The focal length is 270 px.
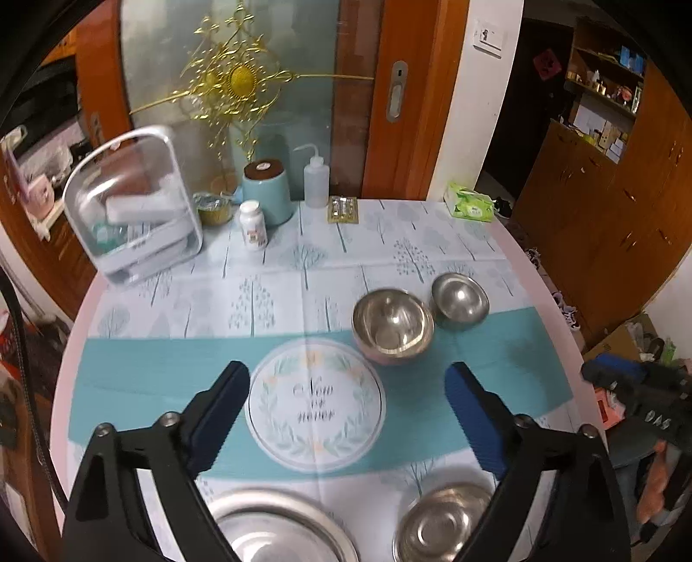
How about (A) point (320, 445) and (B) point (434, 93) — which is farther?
(B) point (434, 93)

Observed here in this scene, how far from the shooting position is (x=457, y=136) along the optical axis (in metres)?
0.561

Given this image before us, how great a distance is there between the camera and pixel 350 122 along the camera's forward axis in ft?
1.812

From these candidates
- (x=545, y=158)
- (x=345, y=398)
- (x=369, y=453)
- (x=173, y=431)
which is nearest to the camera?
(x=173, y=431)

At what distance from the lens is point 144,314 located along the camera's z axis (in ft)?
1.356

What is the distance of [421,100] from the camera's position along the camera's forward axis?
19.15 inches

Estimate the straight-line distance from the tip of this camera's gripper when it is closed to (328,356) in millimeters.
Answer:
280

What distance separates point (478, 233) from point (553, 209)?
1512mm

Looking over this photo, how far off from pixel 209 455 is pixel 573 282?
2.081 meters

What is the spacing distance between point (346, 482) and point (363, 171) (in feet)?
2.244

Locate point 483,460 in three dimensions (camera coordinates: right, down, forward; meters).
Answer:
(0.047, 0.057, 0.068)

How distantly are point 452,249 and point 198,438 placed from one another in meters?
0.614

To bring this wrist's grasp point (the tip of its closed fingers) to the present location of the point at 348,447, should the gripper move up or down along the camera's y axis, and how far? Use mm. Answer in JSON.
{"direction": "down", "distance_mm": 174}

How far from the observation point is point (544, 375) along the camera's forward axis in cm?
38.8

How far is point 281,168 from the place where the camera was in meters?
0.514

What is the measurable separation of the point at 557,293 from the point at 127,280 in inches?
86.48

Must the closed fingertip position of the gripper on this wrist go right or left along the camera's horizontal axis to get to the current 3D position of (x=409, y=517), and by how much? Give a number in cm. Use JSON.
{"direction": "right", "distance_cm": 8.5}

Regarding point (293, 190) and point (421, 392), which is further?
point (293, 190)

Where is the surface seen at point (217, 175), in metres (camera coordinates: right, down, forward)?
(-0.341, -0.316, 0.607)

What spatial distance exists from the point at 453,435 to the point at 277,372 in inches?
11.11

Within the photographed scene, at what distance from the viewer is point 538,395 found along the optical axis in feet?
1.195

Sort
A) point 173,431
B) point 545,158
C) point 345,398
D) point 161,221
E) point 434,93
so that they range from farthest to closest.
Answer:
point 545,158
point 434,93
point 161,221
point 345,398
point 173,431

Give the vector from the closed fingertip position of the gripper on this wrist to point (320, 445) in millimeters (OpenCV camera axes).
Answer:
(-32, 171, 187)

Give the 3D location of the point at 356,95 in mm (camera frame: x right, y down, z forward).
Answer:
(27, -459, 494)

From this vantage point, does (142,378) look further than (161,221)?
No

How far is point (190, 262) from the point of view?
1.645ft

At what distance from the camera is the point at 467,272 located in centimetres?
53.6
